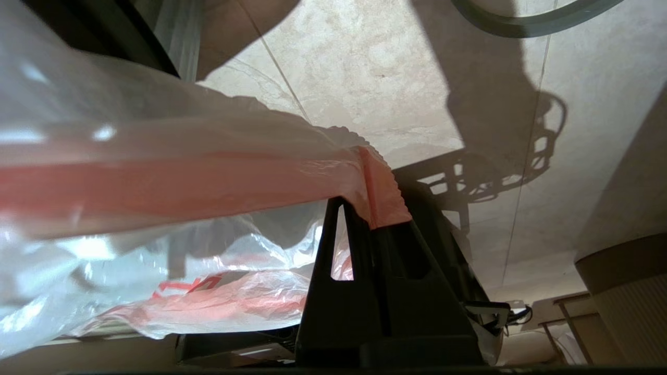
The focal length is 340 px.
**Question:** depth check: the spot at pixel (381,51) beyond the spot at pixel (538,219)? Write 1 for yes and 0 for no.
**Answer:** 0

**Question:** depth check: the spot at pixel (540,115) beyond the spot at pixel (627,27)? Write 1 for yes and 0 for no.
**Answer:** 1

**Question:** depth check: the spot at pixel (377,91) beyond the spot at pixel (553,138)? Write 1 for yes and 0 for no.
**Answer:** 0

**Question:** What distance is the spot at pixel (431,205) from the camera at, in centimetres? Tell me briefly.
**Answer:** About 61.5 centimetres.

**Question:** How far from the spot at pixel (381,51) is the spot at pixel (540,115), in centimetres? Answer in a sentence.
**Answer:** That's roughly 27.6 centimetres.

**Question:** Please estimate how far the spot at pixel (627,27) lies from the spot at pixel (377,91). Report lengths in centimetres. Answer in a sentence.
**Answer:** They're about 29.7 centimetres apart.

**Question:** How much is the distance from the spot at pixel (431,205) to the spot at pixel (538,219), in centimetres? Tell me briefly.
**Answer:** Roughly 32.1 centimetres.

